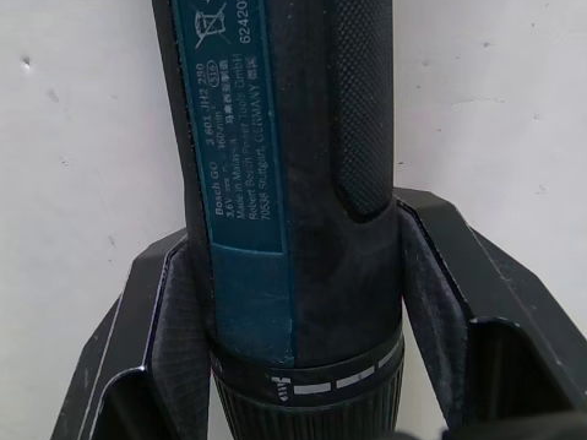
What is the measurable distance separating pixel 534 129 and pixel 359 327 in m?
0.061

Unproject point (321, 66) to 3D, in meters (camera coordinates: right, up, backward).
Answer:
(0.004, 0.021, -0.064)

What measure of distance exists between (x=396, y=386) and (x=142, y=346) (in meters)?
0.051

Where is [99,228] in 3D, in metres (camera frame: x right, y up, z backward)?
(-0.047, -0.002, -0.112)

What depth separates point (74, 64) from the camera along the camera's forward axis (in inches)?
3.73

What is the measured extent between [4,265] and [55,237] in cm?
1.9

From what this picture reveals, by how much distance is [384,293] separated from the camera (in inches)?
3.19

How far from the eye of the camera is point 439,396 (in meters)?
0.077

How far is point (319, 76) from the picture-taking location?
0.064 meters

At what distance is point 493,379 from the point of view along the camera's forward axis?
0.216ft

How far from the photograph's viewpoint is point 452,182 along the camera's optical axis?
111mm

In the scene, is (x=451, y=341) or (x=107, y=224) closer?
(x=451, y=341)

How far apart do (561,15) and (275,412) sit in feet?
0.305

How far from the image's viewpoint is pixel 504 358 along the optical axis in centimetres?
6.4

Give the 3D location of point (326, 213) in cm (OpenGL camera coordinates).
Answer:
(0.5, 0.1, -7.1)

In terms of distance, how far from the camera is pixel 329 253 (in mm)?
73

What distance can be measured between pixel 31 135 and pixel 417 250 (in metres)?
0.086

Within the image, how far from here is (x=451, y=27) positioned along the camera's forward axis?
0.312 ft

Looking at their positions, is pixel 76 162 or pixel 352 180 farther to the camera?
pixel 76 162

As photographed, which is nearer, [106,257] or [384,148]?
[384,148]

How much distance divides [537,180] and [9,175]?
0.122 m
